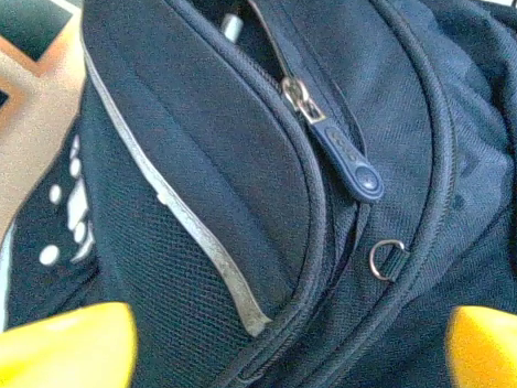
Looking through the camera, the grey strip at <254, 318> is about 0.127m away.
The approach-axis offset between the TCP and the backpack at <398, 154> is 0.070m.
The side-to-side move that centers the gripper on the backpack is 0.038m to the right.
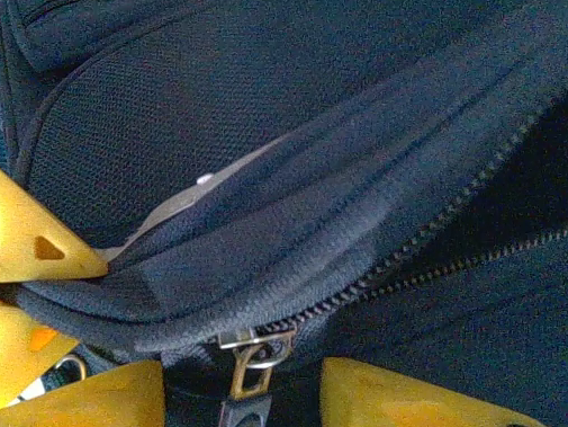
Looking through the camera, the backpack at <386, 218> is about 0.071m away.
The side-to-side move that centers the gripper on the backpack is 0.023m to the right.
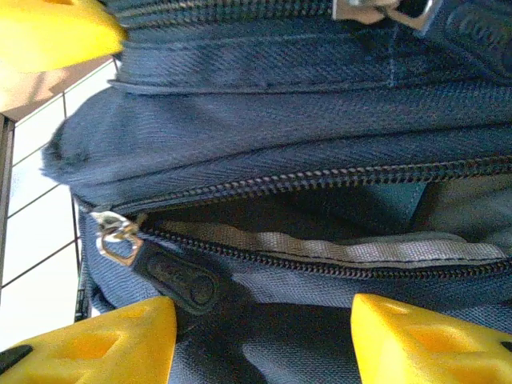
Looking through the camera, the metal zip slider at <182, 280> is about 0.087m away.
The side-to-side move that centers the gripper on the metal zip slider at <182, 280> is 0.022m to the left.
